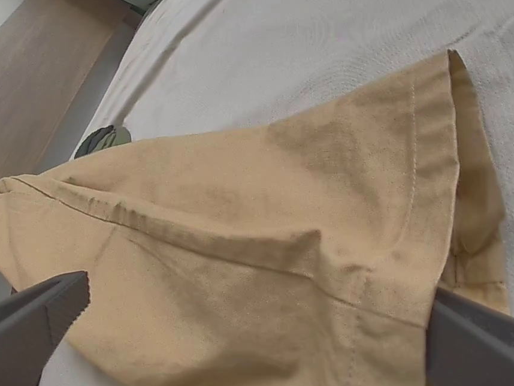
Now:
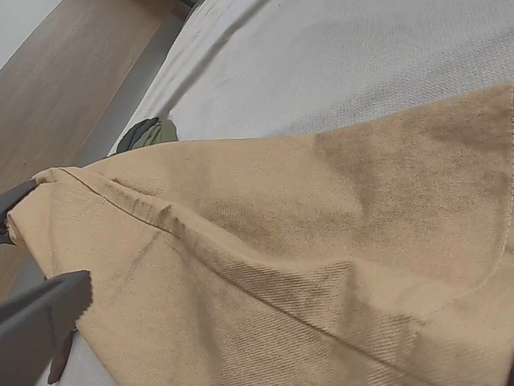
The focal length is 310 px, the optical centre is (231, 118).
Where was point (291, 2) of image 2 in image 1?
[234, 8]
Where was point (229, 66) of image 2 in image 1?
[178, 71]
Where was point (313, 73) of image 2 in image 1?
[251, 73]
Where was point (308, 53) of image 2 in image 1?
[248, 54]
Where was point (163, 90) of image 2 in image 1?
[117, 99]
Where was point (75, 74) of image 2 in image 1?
[29, 87]
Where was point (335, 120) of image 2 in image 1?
[270, 114]
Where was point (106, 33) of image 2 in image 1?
[58, 44]
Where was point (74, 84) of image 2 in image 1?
[28, 97]
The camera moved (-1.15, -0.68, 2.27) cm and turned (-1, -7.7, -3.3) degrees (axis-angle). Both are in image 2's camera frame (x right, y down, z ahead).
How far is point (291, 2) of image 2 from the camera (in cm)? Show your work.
Same point in image 1: (234, 8)
Lens distortion: too large to triangulate
Estimated depth ~ 43.9 cm
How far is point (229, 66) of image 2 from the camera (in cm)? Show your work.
Same point in image 1: (178, 71)
Lens distortion: small
With the camera's turn undone = (178, 71) rotated by (1, 7.7, 3.3) degrees = (223, 64)
Shift in x = 223 - 229 = -6 px, too small to triangulate
Estimated depth ~ 50.6 cm
